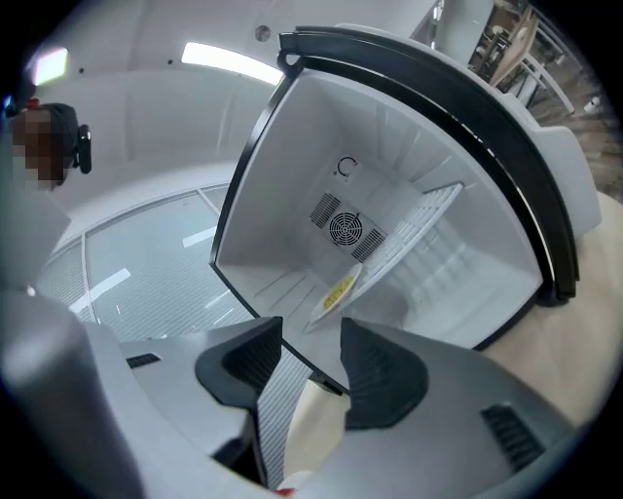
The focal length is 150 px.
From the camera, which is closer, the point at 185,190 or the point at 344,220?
the point at 344,220

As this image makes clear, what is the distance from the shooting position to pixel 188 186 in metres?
1.108

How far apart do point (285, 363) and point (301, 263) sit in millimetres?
633

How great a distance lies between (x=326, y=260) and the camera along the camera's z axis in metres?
0.410

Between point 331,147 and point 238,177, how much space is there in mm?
223

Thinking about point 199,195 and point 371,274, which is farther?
point 199,195

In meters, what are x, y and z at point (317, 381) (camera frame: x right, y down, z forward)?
(0.017, 0.401, 0.357)

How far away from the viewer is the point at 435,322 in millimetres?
212

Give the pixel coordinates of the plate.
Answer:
(335,289)

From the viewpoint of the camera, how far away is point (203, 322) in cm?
62.4

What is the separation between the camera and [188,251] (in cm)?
80.6

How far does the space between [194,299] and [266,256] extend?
0.651 metres

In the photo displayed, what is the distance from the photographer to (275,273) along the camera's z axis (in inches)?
14.33

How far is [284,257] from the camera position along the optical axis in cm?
42.6

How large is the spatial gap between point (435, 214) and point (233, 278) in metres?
0.361

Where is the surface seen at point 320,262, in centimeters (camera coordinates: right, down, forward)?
(2.5, 3.9, 41.8)

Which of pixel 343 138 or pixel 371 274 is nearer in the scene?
pixel 371 274

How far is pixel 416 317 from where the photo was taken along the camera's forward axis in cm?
26.8
